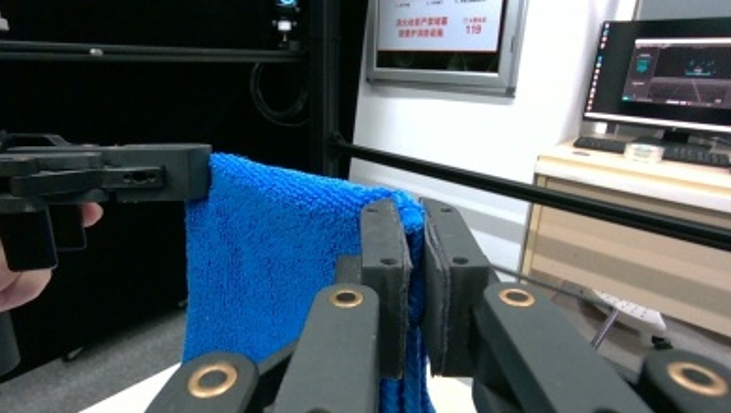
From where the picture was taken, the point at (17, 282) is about 18.8 cm away.
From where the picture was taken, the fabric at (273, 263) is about 16.3 cm away.
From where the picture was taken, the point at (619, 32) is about 144.4 cm away.
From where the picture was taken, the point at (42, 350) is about 129.6 cm away.
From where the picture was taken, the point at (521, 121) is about 132.7 cm away.
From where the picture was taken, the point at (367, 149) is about 144.8 cm away.
